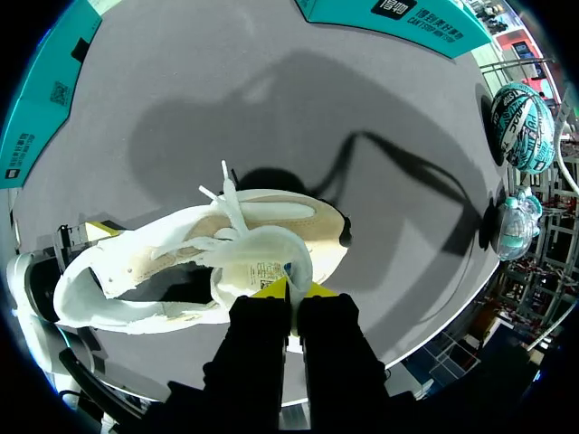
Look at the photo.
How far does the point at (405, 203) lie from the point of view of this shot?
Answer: I'd say 21.5 cm.
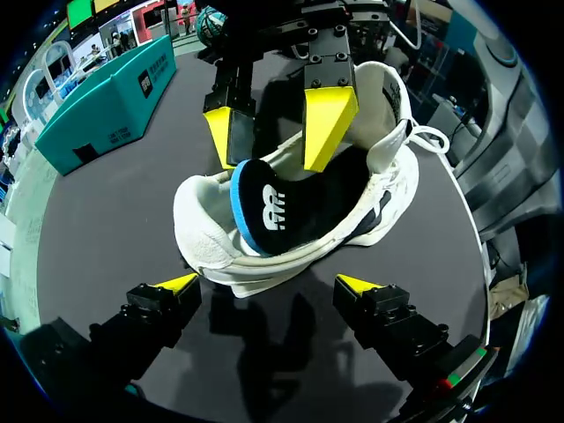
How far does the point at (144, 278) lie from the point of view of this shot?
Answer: I'd say 16.5 cm.
